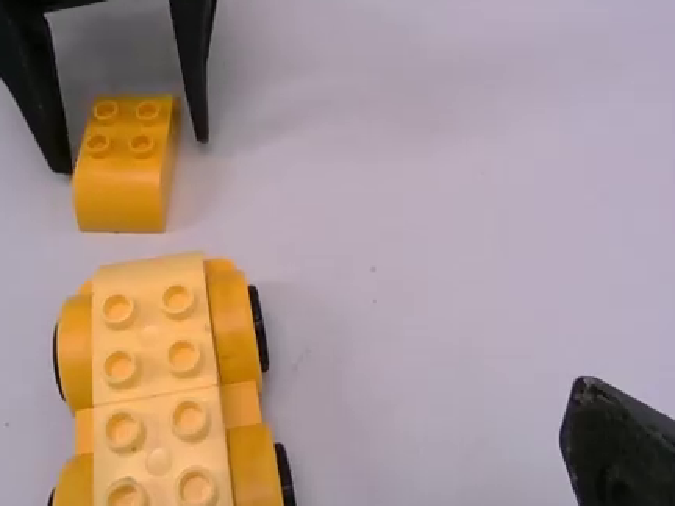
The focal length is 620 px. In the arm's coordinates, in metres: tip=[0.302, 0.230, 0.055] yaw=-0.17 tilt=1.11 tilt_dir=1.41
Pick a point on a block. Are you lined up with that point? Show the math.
Block: pixel (122, 180)
Where the gripper would land if lowered vertically: (272, 497)
Error right in the image: about -0.051 m
Error up in the image: about 0.105 m
Image right, in the arm's axes = (cos(yaw), sin(yaw)) = (cos(-0.17), sin(-0.17)) = (0.986, -0.169)
Image up, in the arm's axes = (-sin(yaw), cos(yaw)) = (0.169, 0.986)
Move = error right * image right + error up * image up = -0.051 * (0.986, -0.169) + 0.105 * (0.169, 0.986) = (-0.033, 0.112) m
New position = tip + move = (0.302, 0.230) + (-0.033, 0.112) = (0.269, 0.342) m
Distance to move = sqrt((-0.033)^2 + 0.112^2) = 0.117 m
Lined up (within 0.02 m)? 0.117 >= 0.02, so no
